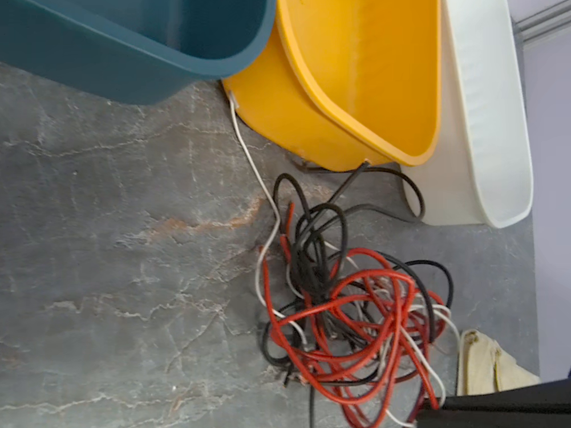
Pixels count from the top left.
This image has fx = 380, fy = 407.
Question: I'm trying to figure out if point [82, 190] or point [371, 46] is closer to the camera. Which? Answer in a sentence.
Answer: Of point [82, 190] and point [371, 46], the lower depth value goes to point [82, 190].

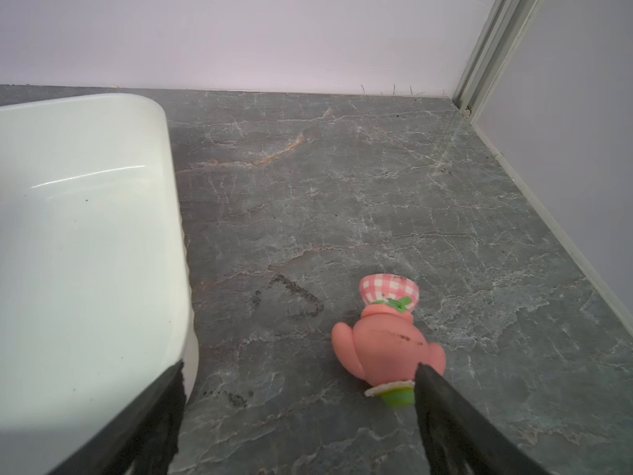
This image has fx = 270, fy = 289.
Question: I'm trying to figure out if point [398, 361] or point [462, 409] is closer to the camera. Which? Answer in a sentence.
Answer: Of point [398, 361] and point [462, 409], the lower depth value goes to point [462, 409].

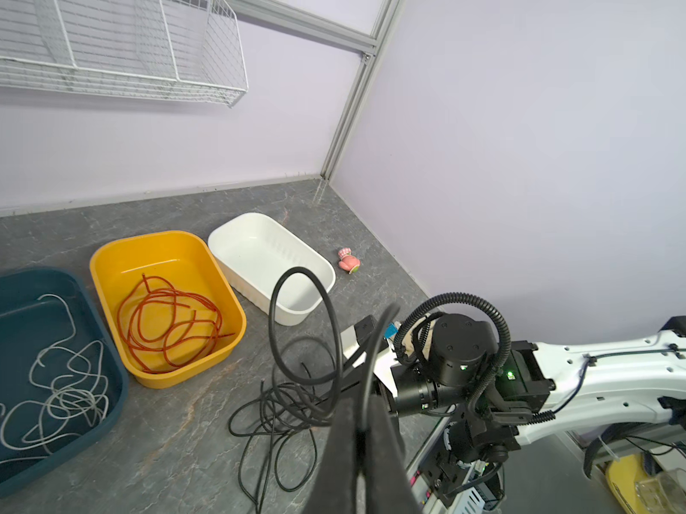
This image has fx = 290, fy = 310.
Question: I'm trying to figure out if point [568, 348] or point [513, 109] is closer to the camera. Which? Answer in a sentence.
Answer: Of point [568, 348] and point [513, 109], the lower depth value goes to point [568, 348].

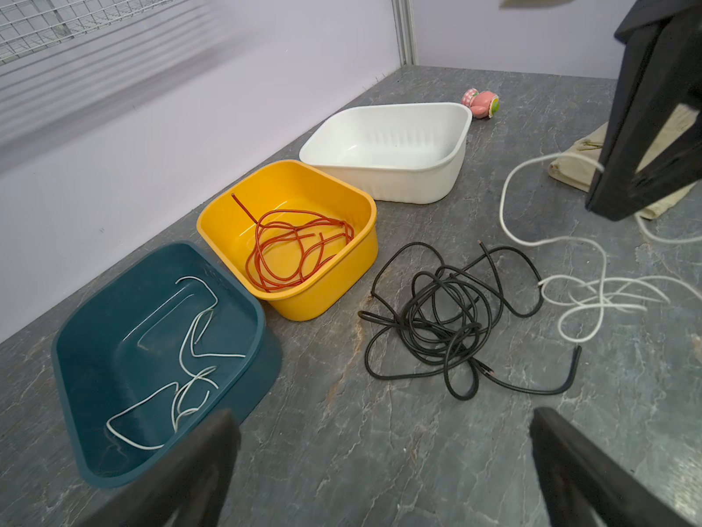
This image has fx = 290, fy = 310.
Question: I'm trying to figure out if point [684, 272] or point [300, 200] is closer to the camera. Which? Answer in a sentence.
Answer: Of point [684, 272] and point [300, 200], the lower depth value goes to point [684, 272].

